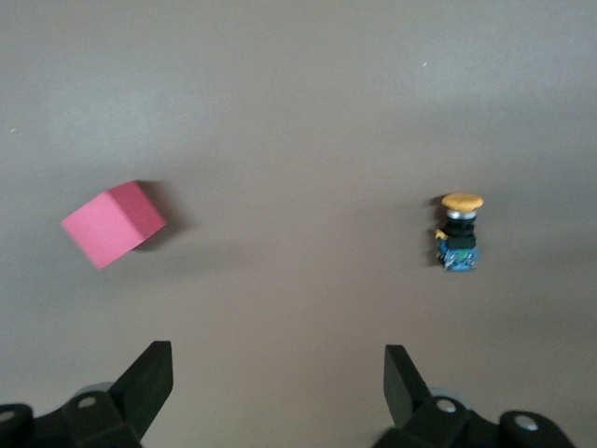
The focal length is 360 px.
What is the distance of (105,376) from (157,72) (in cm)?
38.5

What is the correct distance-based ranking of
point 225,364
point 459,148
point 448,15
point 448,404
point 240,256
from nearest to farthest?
point 448,404
point 448,15
point 459,148
point 240,256
point 225,364

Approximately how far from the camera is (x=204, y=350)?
456 millimetres

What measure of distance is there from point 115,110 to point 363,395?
1.468 ft

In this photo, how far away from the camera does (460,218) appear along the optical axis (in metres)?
0.37

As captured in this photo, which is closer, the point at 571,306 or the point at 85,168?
the point at 85,168

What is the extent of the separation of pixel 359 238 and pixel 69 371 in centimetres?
41.4

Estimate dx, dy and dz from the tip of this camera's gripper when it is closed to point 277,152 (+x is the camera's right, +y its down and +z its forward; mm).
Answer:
(-15, -141, 216)

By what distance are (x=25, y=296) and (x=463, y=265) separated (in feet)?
1.69

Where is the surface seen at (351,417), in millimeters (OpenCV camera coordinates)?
(67, 254, 482)

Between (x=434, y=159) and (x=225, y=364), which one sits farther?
(x=225, y=364)

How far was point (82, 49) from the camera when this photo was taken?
1.162ft

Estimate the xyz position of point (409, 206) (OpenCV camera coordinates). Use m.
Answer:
(0.119, -0.023, 0.396)

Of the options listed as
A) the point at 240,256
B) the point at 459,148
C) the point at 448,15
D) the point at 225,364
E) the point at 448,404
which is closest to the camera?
the point at 448,404

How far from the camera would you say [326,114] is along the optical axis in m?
0.37

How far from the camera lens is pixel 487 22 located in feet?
1.12

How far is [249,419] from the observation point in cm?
48.7

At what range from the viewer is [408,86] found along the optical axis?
0.36 metres

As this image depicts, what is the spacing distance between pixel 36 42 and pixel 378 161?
36.0 cm

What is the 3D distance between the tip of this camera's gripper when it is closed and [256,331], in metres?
0.29

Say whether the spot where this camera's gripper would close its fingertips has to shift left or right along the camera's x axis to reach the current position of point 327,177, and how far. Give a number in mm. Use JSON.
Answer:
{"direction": "right", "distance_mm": 39}

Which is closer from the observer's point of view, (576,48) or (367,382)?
(576,48)

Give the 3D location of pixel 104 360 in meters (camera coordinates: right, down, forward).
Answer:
(-0.254, 0.171, 0.464)

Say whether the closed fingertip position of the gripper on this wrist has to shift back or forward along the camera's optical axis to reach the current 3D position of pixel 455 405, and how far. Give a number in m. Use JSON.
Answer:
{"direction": "back", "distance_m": 0.061}

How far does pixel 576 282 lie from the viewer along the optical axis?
41.7 centimetres

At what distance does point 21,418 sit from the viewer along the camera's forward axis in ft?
0.32

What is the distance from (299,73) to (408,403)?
32.2cm
